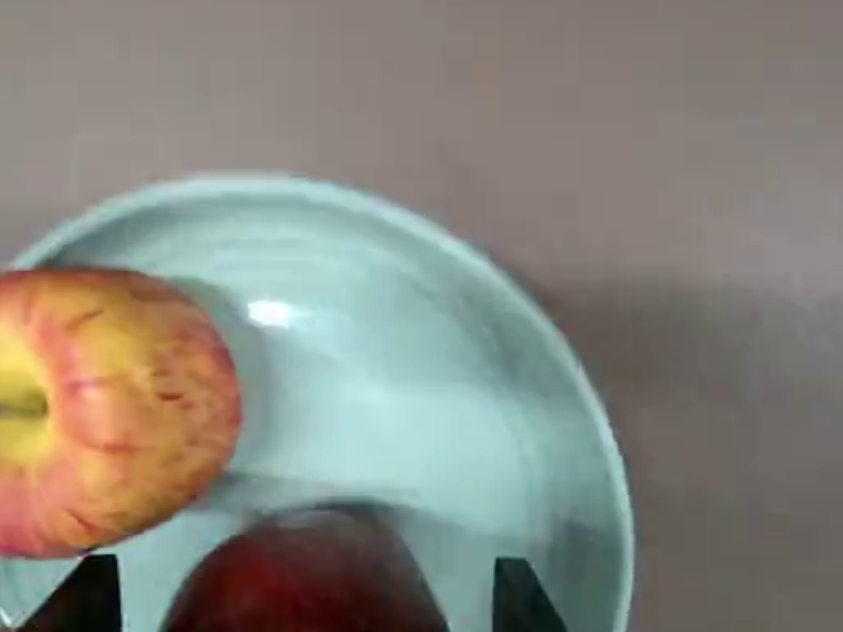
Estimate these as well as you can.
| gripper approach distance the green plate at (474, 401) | 0.03m |
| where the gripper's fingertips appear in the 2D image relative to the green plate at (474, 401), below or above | Below |
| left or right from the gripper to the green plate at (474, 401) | Right |
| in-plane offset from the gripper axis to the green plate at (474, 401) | Right by 0.04m and up by 0.04m |
